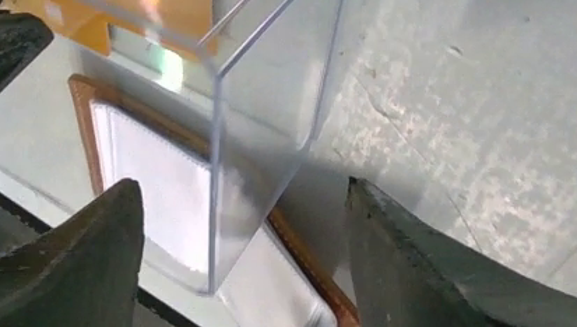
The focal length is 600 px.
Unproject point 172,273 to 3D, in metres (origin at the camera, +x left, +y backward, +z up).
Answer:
(0.066, -0.342, -0.062)

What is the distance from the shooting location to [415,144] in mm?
180

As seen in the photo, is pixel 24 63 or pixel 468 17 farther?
pixel 24 63

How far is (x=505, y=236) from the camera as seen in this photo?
0.19m

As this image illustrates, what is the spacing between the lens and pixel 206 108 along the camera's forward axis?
0.22 metres

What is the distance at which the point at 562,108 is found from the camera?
148mm

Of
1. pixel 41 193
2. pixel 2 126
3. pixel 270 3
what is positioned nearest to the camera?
pixel 270 3

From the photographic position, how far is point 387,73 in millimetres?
167

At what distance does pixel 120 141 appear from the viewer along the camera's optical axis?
25.4 cm

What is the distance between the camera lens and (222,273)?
27.7 centimetres

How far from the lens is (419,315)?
0.09 meters

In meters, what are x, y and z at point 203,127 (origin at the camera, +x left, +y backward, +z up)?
(0.033, -0.229, 0.014)

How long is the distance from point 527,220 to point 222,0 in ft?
0.36

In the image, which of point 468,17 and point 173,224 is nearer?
point 468,17

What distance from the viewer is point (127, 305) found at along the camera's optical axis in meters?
0.12

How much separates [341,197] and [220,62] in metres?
0.06

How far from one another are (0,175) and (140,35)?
9.52 inches

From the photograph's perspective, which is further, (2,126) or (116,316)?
(2,126)

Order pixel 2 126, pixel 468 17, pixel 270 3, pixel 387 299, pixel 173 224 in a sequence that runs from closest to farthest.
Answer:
pixel 387 299, pixel 468 17, pixel 270 3, pixel 173 224, pixel 2 126

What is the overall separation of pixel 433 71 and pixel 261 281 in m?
0.12

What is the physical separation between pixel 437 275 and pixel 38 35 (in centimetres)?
14.8

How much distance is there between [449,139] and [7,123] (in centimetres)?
25.0

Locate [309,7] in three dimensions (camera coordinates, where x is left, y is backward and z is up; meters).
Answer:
(-0.006, -0.164, 0.043)
